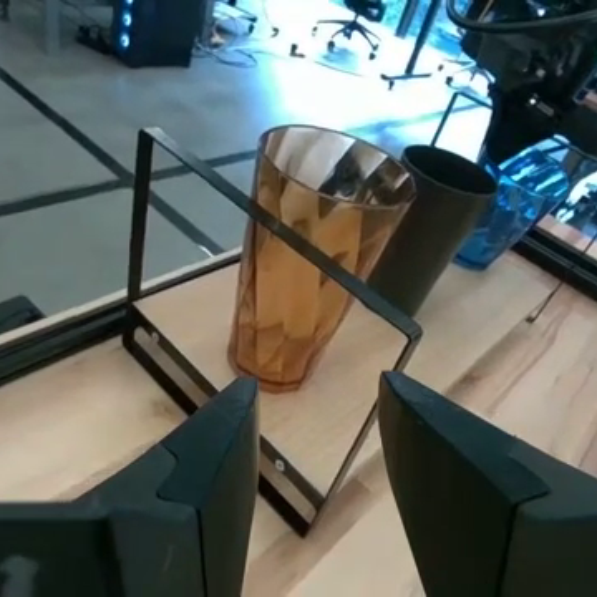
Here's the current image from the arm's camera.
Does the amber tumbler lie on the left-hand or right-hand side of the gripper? right
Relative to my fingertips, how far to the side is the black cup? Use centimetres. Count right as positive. 11.4
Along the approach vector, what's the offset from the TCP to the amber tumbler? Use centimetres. 24.1
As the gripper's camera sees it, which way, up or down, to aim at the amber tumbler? up
